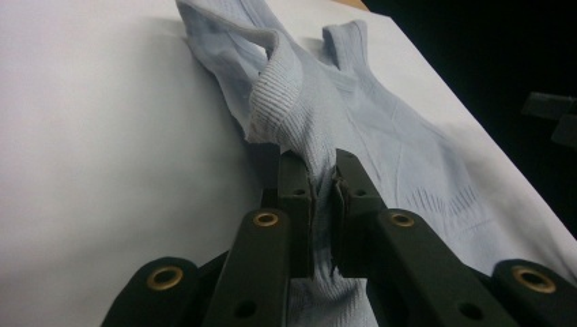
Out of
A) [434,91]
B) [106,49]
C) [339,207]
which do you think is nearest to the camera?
[339,207]

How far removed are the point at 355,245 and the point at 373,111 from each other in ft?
0.84

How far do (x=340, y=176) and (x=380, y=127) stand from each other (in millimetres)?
227

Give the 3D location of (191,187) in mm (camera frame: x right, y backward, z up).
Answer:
(-56, -171, -13)

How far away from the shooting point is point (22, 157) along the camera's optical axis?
137mm

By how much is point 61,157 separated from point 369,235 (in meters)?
0.15

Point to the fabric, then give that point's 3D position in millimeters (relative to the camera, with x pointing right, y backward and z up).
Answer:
[286, 87], at (-1, -107, 28)

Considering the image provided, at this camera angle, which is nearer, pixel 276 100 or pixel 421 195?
pixel 276 100

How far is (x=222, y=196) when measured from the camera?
178mm

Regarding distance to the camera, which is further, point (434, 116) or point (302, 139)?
point (434, 116)

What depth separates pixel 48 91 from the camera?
0.524ft

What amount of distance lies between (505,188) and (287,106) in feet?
1.39

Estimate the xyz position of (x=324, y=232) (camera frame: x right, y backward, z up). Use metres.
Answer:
(0.012, -0.095, -0.022)

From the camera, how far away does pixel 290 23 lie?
13.62 inches

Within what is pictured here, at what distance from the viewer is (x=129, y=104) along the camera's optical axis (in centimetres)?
18.1

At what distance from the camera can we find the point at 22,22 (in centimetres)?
17.5

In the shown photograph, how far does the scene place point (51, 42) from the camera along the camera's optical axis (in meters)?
0.18

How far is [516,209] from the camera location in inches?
15.04
